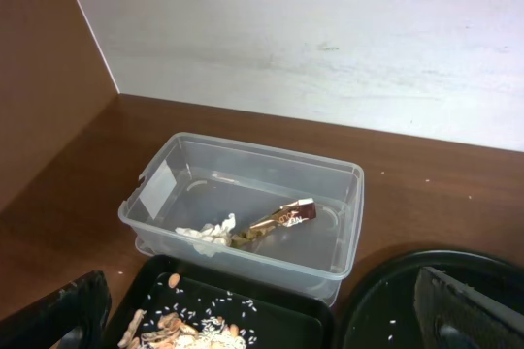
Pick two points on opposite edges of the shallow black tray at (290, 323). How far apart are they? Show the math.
Real span ≈ 26.6 cm
Edges: (121, 302), (322, 302)
Span in pixels = 322 - 121 = 201 px
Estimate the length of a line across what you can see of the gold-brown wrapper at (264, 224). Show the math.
Real span ≈ 14.0 cm
Edges: (232, 237), (314, 206)
Span in pixels = √((314 - 232)² + (237 - 206)²) = 88 px
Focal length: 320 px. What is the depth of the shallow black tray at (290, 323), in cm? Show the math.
Distance = focal length × real span / span in pixels = 320 × 26.6 / 201 = 42.3 cm
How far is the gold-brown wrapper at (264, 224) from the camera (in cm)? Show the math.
Distance = focal length × real span / span in pixels = 320 × 14.0 / 88 = 50.9 cm
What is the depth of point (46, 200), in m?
0.584
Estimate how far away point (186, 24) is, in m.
0.619
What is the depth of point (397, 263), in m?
0.454
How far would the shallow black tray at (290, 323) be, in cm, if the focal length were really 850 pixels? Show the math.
Distance = focal length × real span / span in pixels = 850 × 26.6 / 201 = 112.5 cm
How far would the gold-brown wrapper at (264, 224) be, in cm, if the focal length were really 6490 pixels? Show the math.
Distance = focal length × real span / span in pixels = 6490 × 14.0 / 88 = 1032.5 cm
